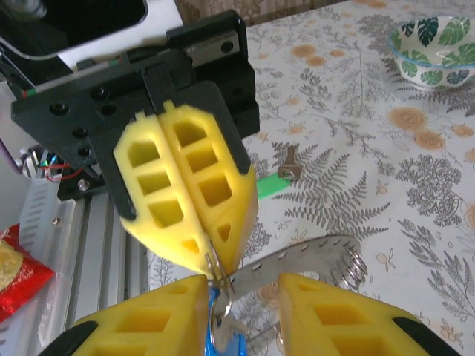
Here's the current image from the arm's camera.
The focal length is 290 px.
If this image had been mistakenly mirrored left-to-right, on which side of the red snack packet at pixel (24,276) would the small metal key at pixel (289,170) appear, right or left?
[a] left [b] right

a

Would pulling the red snack packet at pixel (24,276) toward the small metal key at pixel (289,170) mean dragging it to the left in the image?
[a] yes [b] no

b

If you crop this photo from the top edge downward, is the small metal key at pixel (289,170) the last of the two to be cut away, compared with the red snack packet at pixel (24,276)?
[a] yes [b] no

b

